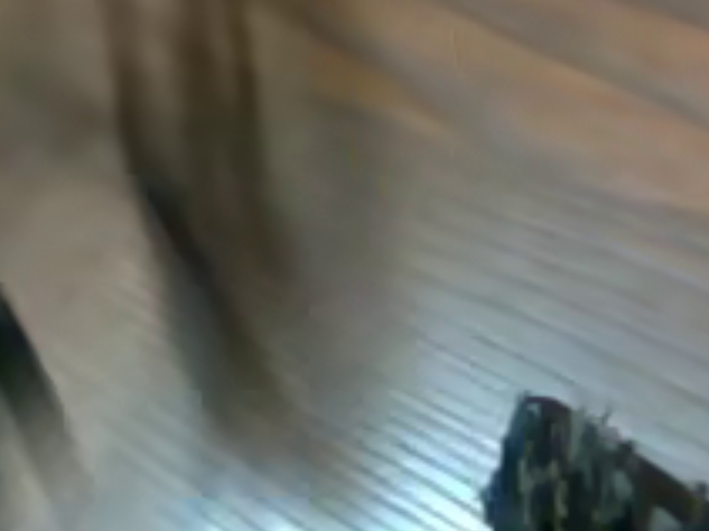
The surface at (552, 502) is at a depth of 9.5 centimetres.
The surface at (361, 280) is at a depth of 22.7 centimetres.
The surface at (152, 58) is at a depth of 24.7 centimetres.
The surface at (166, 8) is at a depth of 24.5 centimetres.
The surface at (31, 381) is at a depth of 26.3 centimetres.
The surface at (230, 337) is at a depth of 23.9 centimetres.
